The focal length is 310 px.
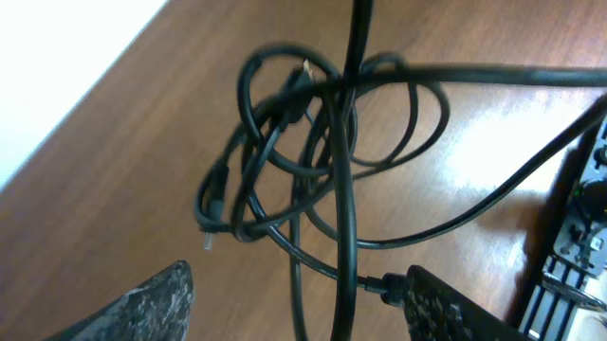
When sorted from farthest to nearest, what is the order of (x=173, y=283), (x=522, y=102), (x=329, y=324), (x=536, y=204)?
(x=522, y=102), (x=536, y=204), (x=329, y=324), (x=173, y=283)

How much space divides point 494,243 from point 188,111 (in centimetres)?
52.1

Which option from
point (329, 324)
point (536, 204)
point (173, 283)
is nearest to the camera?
point (173, 283)

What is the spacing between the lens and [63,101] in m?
0.487

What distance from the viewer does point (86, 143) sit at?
1.614 ft

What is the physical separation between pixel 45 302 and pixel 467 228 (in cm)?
62.4

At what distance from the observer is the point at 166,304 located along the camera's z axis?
79mm

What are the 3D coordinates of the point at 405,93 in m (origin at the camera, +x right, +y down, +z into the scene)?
(0.170, -0.131, 0.515)

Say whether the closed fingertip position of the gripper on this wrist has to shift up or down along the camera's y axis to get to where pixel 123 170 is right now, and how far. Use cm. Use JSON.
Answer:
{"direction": "up", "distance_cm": 3.4}

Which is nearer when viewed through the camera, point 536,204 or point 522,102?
point 536,204

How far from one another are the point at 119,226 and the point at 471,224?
53.1 centimetres

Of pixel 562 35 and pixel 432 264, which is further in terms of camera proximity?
pixel 562 35

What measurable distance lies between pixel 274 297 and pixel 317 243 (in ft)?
0.319

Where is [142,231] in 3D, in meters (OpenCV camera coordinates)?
(-0.242, 0.091, 0.459)

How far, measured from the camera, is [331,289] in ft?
1.444

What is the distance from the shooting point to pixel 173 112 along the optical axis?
0.505 m

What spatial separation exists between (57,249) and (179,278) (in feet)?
1.635

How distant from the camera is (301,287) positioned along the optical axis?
0.439 meters

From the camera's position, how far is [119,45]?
0.523 m

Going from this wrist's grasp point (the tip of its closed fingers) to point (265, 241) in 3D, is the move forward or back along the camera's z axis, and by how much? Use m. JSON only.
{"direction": "forward", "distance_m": 0.361}

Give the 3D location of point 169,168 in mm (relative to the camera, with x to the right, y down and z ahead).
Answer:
(-212, -5, 482)

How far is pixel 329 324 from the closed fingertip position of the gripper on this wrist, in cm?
38.0

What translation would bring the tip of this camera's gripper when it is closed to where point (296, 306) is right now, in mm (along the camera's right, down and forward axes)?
(-10, 157, 337)

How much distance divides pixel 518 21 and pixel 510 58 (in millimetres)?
81

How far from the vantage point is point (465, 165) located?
1.593 ft

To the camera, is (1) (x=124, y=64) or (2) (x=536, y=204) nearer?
(2) (x=536, y=204)

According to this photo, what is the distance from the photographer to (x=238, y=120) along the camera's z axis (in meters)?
0.502
